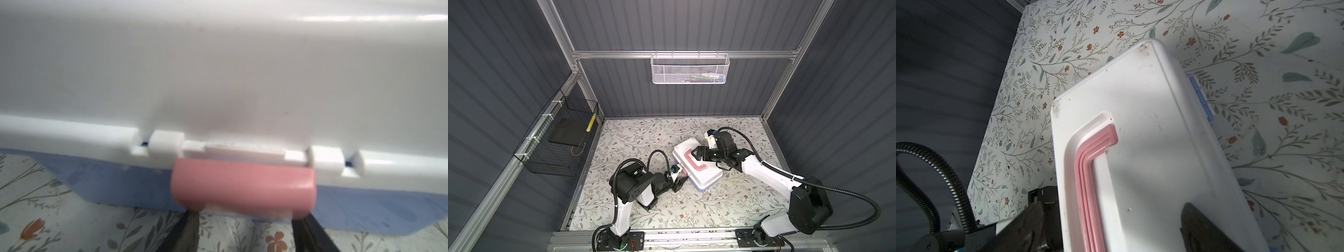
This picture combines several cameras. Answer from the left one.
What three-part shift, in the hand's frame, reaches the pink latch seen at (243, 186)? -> 0.0 inches to the left; 1.6 inches up; 0.8 inches back
